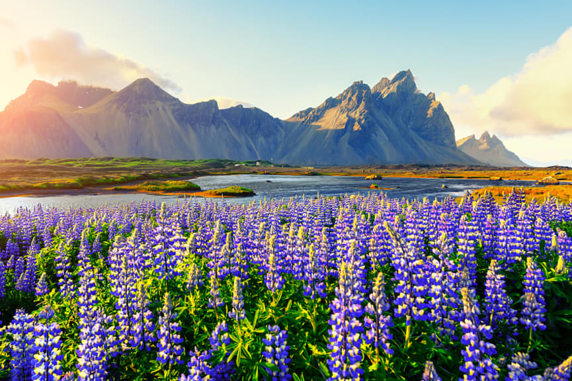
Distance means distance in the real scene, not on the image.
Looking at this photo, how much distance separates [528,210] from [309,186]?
59530 millimetres

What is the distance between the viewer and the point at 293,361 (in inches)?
190

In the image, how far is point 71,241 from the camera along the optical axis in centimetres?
1228

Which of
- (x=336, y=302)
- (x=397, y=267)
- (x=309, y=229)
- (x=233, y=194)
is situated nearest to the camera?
(x=336, y=302)

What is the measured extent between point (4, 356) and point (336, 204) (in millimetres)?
14979

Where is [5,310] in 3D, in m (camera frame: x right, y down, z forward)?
(-9.60, 4.11, 8.77)

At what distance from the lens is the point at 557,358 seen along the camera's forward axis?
18.1 ft

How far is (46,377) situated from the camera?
14.3 feet

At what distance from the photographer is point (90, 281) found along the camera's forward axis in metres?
6.21

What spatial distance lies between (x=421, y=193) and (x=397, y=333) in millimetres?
55345

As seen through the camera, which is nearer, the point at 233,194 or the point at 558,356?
the point at 558,356

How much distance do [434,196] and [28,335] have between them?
2105 inches

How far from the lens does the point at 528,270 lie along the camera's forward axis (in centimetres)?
570

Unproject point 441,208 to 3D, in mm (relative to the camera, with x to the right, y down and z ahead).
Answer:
(6763, 791, 11141)

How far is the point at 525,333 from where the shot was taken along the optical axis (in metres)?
5.76

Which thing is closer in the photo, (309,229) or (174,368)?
(174,368)

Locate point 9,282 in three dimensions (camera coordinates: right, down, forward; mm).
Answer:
(-10898, 3637, 10094)

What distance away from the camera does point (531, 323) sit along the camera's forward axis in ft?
16.8

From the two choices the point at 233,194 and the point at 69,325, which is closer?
the point at 69,325

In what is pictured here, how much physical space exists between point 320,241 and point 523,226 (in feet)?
20.9

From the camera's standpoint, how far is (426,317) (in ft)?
16.2

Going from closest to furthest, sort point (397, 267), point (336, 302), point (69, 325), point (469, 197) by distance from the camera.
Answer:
point (336, 302) → point (397, 267) → point (69, 325) → point (469, 197)

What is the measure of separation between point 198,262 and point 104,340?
3637 mm
